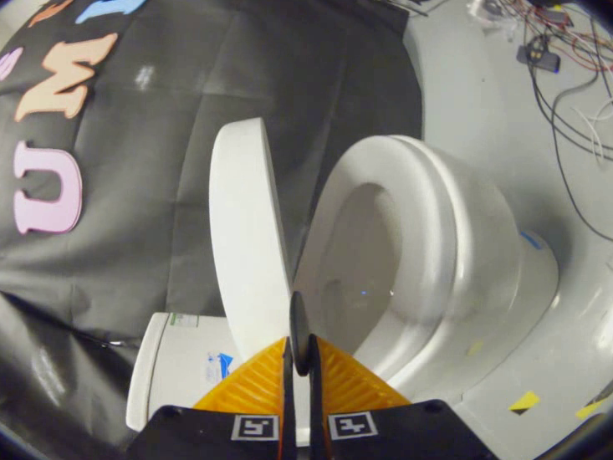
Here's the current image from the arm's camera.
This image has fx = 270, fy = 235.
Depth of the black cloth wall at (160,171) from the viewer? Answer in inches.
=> approximately 23.8 inches
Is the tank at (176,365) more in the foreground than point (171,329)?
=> yes
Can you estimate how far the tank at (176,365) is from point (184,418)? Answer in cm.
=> approximately 42.0 centimetres
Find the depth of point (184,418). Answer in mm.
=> approximately 61 millimetres
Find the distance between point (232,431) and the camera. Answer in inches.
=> approximately 2.3 inches
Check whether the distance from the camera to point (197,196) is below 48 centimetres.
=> no
